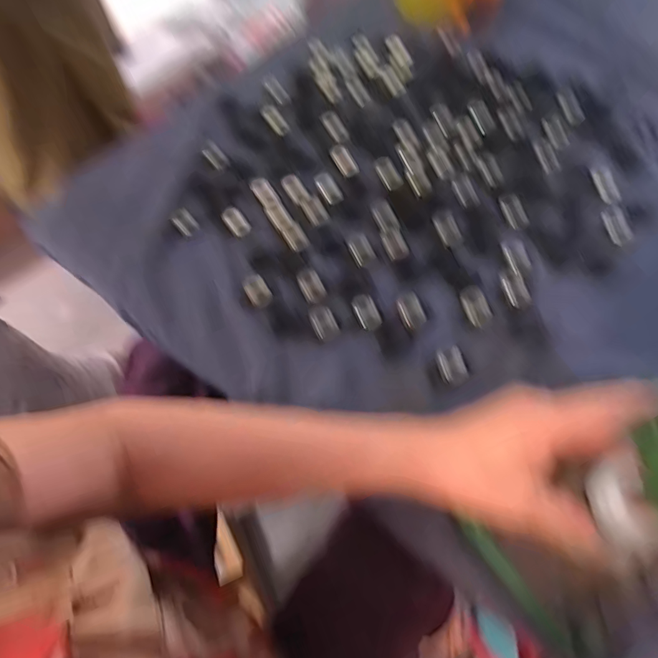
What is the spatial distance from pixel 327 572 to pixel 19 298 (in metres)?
1.000

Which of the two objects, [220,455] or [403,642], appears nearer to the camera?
[220,455]

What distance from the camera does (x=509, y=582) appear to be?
0.290 metres

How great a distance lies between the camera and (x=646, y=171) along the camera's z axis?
0.474 m

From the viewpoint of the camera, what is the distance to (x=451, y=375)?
1.223 ft

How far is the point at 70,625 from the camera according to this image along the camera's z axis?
0.194m

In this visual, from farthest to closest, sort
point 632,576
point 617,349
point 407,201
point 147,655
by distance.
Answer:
point 407,201 → point 617,349 → point 632,576 → point 147,655

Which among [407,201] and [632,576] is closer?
[632,576]

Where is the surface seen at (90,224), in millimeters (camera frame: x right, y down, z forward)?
(-276, -121, 498)

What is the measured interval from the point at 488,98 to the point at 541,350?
1.138 feet

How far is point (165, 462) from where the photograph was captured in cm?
28.2

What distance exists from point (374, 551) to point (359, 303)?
0.788ft

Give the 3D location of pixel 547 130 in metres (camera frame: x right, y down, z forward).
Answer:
(0.263, -0.239, 0.516)

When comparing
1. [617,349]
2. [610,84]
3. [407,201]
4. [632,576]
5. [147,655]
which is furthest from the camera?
[610,84]

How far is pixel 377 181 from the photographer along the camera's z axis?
1.588 feet

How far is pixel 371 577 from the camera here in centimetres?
40.8

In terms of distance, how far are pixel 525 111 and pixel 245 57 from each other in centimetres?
87.0

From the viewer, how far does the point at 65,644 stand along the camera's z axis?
18.9 cm

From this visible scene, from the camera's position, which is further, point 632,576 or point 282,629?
point 282,629

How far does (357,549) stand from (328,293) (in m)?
0.251

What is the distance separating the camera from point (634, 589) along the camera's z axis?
261mm

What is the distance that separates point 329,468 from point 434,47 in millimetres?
616

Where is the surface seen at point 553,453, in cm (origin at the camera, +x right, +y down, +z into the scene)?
(13.1, 7.3, 25.1)
